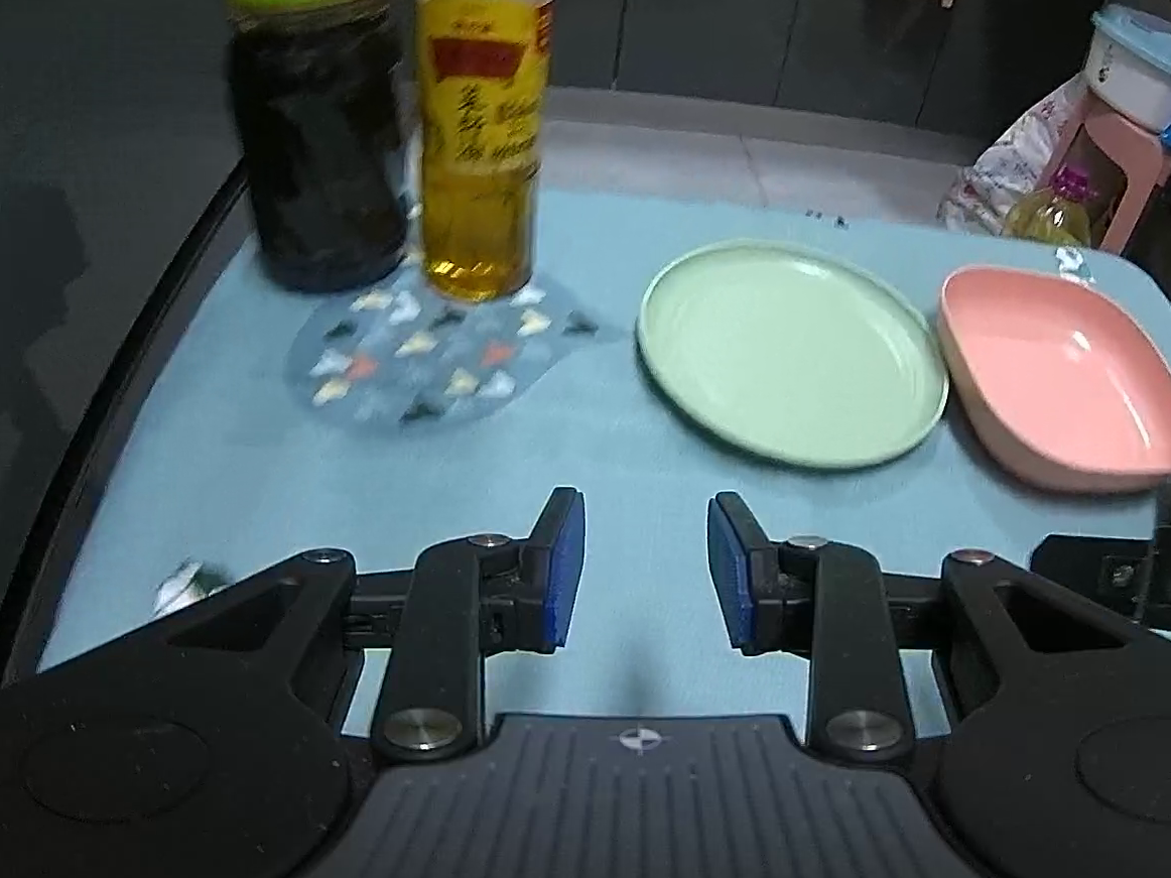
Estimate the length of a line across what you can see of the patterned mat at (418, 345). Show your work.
True size ≈ 13.4 cm
Edges: (288, 359), (599, 328)
Size in the image = √((599 − 288)² + (359 − 328)²) = 313 px
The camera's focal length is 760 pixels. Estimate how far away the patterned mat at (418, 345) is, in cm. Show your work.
Distance from the camera = focal length × true size / size in the image = 760 × 13.4 / 313 = 32.5 cm
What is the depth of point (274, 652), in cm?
6.8
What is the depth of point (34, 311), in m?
0.297
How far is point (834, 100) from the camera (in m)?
1.454
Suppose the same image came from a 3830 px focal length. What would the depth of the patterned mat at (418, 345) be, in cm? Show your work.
Distance from the camera = focal length × true size / size in the image = 3830 × 13.4 / 313 = 164.0 cm
